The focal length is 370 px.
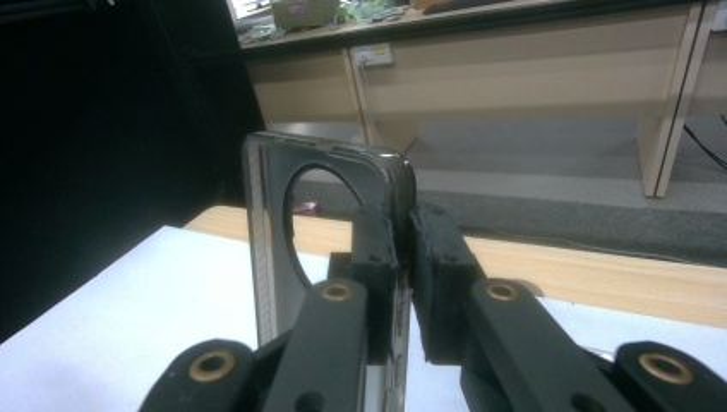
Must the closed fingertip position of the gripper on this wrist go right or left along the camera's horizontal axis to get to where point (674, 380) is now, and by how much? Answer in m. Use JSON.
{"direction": "right", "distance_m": 0.036}

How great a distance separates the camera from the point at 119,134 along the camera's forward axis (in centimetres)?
120.0

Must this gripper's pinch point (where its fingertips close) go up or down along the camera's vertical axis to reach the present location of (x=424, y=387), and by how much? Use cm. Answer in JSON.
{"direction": "down", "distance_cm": 13.6}

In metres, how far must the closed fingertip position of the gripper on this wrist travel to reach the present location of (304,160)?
0.054

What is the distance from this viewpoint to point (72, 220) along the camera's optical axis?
101.8 cm

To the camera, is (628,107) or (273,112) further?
(273,112)

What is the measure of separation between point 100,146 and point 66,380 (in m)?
0.967

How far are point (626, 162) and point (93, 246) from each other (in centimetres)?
214.2

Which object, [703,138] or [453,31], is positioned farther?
[703,138]

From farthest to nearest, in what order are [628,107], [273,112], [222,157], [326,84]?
[273,112]
[326,84]
[222,157]
[628,107]

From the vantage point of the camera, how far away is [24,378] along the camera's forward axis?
395 mm

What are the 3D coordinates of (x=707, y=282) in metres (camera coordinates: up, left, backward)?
(-0.068, -0.314, -0.337)

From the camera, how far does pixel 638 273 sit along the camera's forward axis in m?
0.360

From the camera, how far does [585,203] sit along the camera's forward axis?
151.3 centimetres

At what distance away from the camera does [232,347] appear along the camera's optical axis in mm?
60

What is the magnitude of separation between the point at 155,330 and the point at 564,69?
1.503 metres

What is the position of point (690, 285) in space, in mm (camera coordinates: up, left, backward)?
(-71, -298, -337)

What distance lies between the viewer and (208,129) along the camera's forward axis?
149.1 centimetres

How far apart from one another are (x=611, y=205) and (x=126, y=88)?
1.859m

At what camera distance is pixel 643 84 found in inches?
50.47

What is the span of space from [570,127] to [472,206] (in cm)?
90.8

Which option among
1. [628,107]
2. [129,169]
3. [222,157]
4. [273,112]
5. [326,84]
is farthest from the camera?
[273,112]

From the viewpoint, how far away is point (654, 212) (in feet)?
4.521

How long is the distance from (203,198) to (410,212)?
5.304 ft

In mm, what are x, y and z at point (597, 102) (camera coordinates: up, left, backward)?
(393, -873, -1373)

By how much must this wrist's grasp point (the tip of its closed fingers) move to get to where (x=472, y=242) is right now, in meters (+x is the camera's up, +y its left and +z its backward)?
(-0.035, -0.125, -0.344)

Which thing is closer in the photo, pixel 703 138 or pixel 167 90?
pixel 167 90
